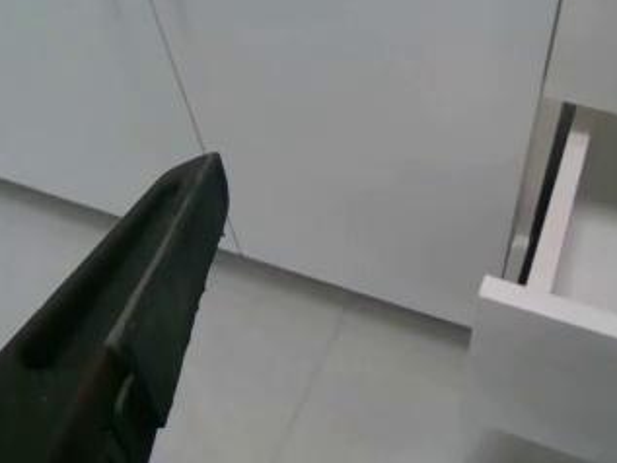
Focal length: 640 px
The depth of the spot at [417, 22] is 522 mm.
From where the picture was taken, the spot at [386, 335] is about 989 mm away.
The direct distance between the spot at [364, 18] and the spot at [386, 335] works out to 565 mm.
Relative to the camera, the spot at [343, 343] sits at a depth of 994 mm.
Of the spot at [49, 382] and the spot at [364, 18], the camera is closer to the spot at [49, 382].
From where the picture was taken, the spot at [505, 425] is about 548 mm away.
